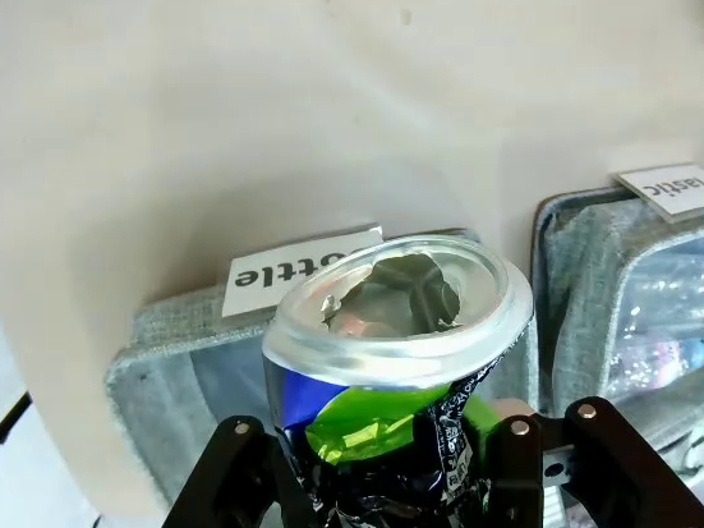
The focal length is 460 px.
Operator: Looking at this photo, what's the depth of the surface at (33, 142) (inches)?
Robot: 10.6 in from the camera.
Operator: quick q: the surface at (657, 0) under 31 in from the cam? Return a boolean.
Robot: true
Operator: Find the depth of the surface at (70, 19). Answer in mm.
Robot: 248 mm.
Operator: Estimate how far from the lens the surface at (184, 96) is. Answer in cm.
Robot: Maybe 28.2 cm.
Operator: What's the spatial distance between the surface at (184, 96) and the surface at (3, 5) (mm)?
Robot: Somewhere around 172 mm.
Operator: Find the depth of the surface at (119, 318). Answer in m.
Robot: I'd say 0.319 m.
